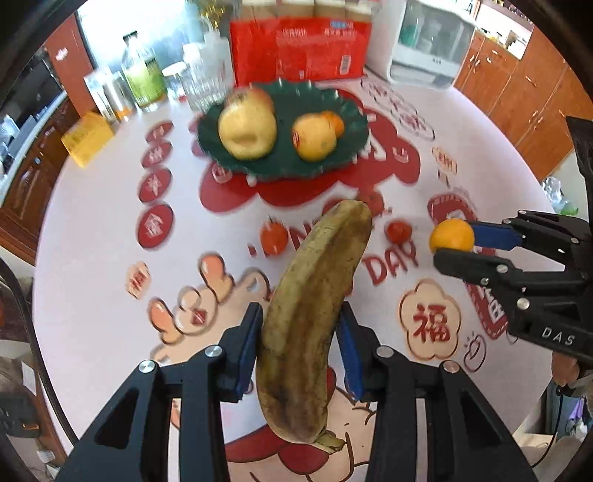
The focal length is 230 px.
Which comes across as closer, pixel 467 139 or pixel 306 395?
pixel 306 395

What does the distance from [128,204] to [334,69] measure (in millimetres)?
436

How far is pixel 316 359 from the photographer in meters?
0.10

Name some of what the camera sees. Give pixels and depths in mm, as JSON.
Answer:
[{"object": "brown-spotted banana", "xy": [315, 318], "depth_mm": 99}]

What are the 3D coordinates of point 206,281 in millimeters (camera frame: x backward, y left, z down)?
(-208, 86, 30)

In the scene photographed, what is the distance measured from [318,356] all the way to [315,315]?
0.066 feet

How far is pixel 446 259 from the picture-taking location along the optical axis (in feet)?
0.38

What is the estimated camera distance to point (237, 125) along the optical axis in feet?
0.67

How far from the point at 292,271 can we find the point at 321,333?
32 millimetres

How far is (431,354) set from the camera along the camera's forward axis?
0.607 ft

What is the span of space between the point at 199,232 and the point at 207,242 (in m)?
0.02

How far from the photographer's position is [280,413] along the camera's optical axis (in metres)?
0.09

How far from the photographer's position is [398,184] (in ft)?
0.87

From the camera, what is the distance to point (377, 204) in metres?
0.22

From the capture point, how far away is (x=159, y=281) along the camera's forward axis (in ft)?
0.68

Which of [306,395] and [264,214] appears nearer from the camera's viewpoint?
[306,395]

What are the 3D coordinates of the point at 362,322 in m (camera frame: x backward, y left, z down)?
(-0.199, -0.062, 0.066)

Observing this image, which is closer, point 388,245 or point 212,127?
point 388,245
